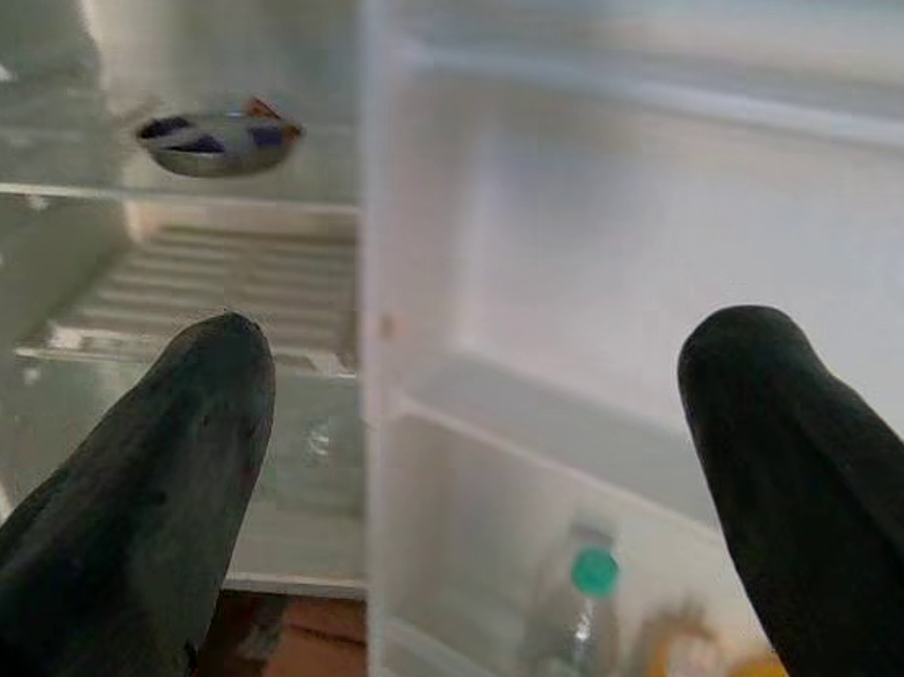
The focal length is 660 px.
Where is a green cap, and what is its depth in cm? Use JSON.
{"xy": [594, 569], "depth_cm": 42.6}
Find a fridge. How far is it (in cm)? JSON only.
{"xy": [572, 149], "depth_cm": 33.0}
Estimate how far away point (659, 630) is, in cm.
44.0
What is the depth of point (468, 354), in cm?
41.7
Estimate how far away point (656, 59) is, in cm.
25.4
